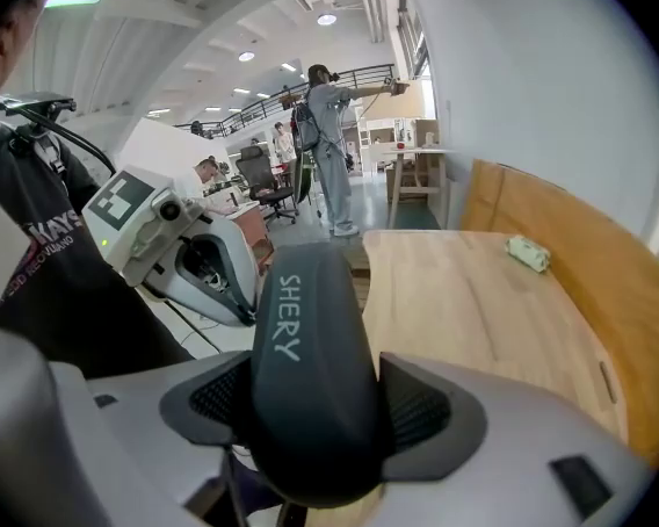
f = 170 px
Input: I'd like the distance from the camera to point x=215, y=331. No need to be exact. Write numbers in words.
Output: one hundred twenty-four centimetres
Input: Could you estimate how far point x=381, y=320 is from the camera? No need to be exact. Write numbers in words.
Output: forty centimetres
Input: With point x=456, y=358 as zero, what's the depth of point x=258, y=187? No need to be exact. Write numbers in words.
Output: one hundred seventy-three centimetres
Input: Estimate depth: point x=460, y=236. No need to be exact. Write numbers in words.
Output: sixty-three centimetres
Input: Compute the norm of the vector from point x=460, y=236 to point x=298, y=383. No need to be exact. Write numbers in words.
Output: eighty centimetres
